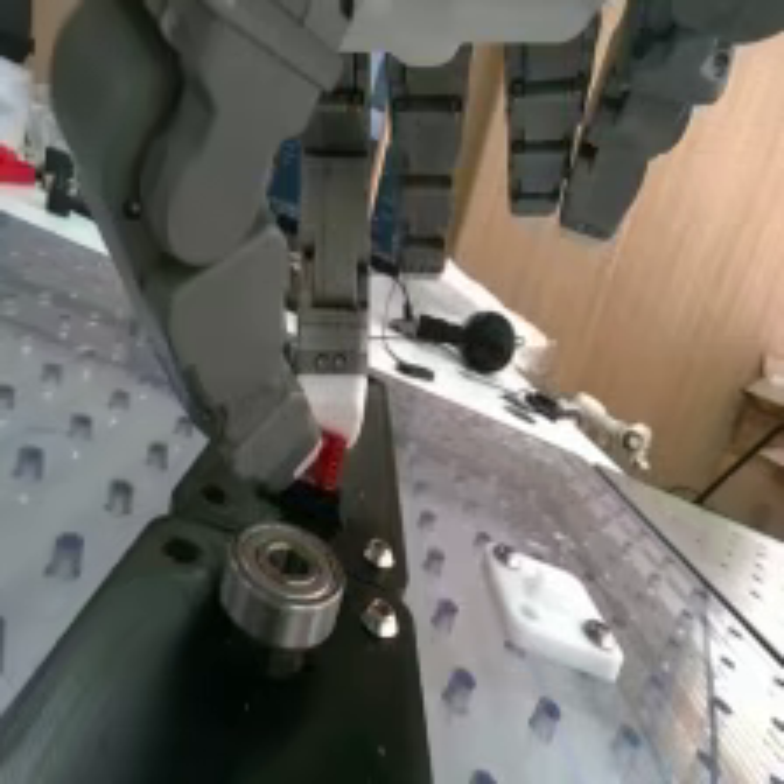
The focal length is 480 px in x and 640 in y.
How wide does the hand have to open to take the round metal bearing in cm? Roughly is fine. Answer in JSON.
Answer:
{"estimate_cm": 2}
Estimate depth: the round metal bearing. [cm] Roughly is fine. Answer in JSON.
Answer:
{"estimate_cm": 9}
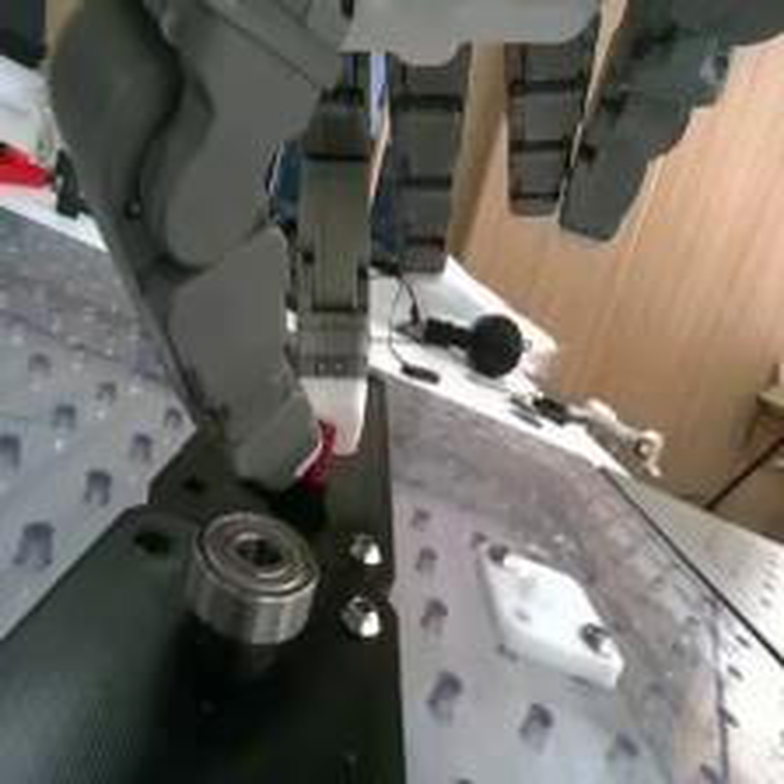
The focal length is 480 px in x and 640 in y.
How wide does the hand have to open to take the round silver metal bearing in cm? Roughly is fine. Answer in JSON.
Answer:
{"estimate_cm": 2}
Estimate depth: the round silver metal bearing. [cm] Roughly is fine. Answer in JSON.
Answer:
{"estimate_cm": 9}
